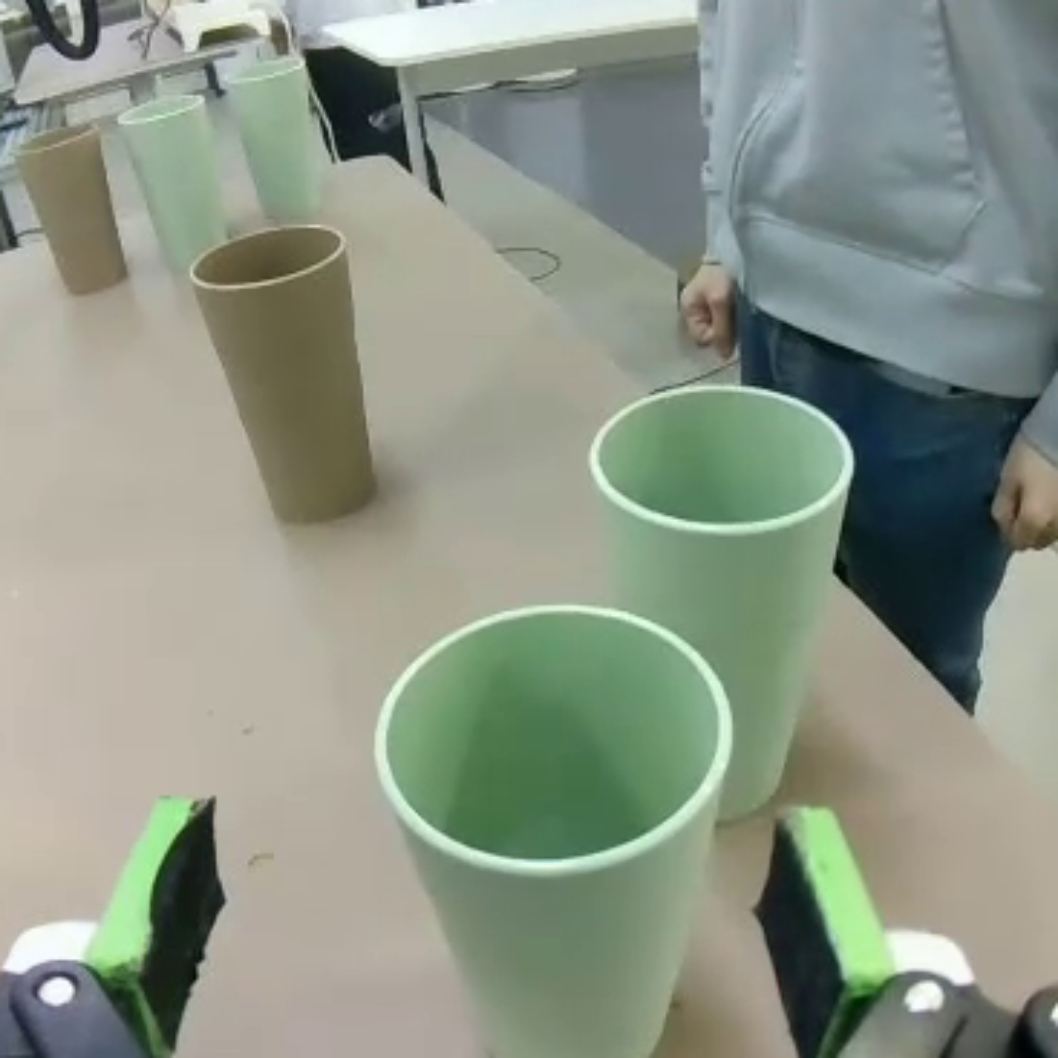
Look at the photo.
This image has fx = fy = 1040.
<question>Seen from the wrist camera, is moving the brown cup at [272, 286] toward the mint cup at [554, 739] a move to the right or to the left?</question>
<answer>right</answer>
<question>Estimate the width of the brown cup at [272, 286]: is it above 0.1 m?</question>
<answer>nope</answer>
<question>Which way, closer to the camera or farther from it, must the brown cup at [272, 286] be carried to arrive at the mint cup at [554, 739]?</question>
<answer>closer</answer>
<question>Toward the brown cup at [272, 286], does the mint cup at [554, 739] need to move up or down in the image?</question>
<answer>up</answer>
